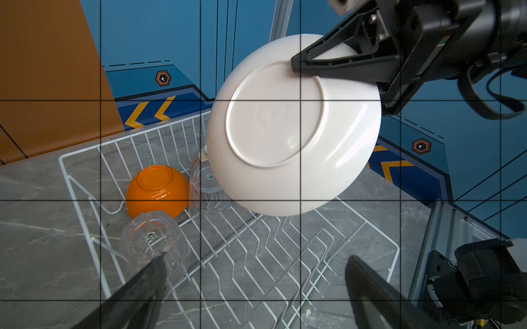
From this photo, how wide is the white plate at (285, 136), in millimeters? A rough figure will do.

164 mm

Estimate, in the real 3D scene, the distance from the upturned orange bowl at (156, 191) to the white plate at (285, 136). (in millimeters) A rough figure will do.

262 mm

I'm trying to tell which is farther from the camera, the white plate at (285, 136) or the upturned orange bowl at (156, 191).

the upturned orange bowl

